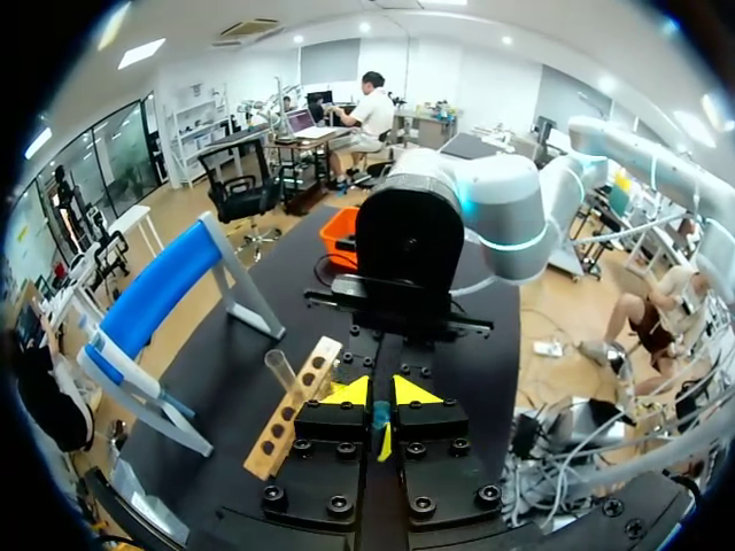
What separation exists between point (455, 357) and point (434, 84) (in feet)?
16.85

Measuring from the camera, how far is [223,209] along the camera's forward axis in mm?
1314

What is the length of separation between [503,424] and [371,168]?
185.5 cm

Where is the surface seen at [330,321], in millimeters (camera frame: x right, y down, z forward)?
(-103, 72, 496)

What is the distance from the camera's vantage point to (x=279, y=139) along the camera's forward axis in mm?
1694

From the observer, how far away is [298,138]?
170.8 centimetres

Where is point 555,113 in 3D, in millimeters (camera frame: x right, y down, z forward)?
(3410, -3402, 2869)

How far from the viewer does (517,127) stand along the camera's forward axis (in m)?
3.45

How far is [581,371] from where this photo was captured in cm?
117.3

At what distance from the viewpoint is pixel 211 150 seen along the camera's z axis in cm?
100.8

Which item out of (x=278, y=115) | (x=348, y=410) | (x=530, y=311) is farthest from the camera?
(x=278, y=115)

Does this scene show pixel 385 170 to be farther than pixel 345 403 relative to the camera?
Yes

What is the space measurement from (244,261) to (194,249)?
5.463 ft

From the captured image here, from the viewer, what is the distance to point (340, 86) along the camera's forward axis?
4.10 meters

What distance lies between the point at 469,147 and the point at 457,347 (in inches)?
73.62

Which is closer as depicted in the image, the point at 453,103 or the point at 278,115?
the point at 278,115

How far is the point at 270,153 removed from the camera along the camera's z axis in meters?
2.72

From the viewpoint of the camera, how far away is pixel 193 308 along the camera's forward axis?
1.40m

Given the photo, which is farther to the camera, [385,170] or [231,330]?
[385,170]

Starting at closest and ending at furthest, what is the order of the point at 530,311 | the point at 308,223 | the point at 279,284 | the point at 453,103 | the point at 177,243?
the point at 177,243, the point at 279,284, the point at 308,223, the point at 530,311, the point at 453,103

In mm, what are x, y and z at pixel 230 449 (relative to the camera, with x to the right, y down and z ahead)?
(-259, 280, 293)

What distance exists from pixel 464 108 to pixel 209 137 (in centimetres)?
480.1

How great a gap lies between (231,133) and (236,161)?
7.157ft
